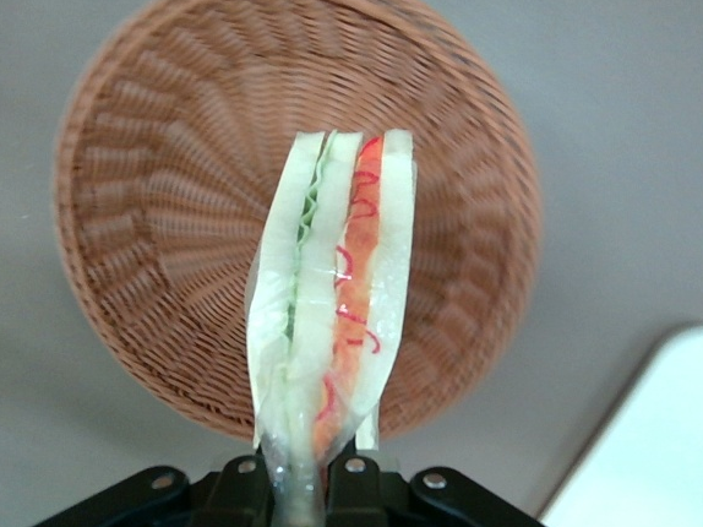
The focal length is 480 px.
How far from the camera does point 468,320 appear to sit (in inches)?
11.96

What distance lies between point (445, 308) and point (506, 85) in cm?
14.8

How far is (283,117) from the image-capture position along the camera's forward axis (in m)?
0.307

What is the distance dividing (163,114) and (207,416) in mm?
202

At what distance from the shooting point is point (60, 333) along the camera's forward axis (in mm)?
382

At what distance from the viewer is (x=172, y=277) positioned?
34.3 cm

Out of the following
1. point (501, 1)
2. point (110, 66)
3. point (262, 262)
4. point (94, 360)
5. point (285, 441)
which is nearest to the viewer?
point (285, 441)

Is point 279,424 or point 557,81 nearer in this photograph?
point 279,424

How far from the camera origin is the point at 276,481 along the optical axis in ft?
0.392

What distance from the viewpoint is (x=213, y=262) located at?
1.107 ft

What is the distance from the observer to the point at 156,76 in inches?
11.14

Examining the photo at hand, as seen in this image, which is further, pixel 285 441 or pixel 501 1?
pixel 501 1

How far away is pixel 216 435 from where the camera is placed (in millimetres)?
396

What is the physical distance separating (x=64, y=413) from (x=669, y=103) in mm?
511

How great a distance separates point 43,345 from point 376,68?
0.340 m

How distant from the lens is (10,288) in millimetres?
374

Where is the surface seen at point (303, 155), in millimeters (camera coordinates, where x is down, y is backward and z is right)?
(-40, -177, -18)

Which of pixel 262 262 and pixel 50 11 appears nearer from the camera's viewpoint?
pixel 262 262

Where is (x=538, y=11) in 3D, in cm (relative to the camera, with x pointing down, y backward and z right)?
(-15.0, -28.6, 11.2)

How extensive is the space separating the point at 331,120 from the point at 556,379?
248mm

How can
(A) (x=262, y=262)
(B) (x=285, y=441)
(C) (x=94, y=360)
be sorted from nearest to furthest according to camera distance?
1. (B) (x=285, y=441)
2. (A) (x=262, y=262)
3. (C) (x=94, y=360)

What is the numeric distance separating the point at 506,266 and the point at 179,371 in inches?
9.13

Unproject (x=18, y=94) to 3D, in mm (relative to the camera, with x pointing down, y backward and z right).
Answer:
(-116, -329, -230)
